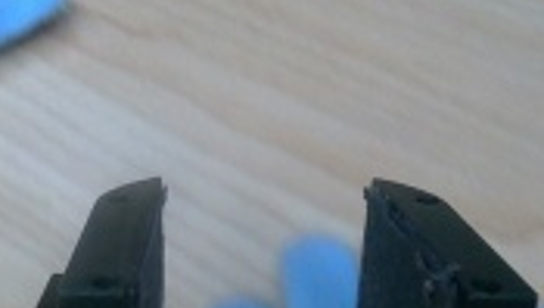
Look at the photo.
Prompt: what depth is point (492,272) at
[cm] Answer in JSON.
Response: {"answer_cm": 7.7}

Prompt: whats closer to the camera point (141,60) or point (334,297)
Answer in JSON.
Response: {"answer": "point (334,297)"}

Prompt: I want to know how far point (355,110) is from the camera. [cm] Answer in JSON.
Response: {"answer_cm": 21.3}

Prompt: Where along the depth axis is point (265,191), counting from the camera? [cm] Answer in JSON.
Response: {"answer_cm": 19.3}

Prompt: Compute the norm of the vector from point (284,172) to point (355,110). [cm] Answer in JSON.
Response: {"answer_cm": 3.3}

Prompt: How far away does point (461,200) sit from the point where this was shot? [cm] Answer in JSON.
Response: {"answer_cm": 19.7}

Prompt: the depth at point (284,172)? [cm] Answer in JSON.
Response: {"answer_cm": 19.7}

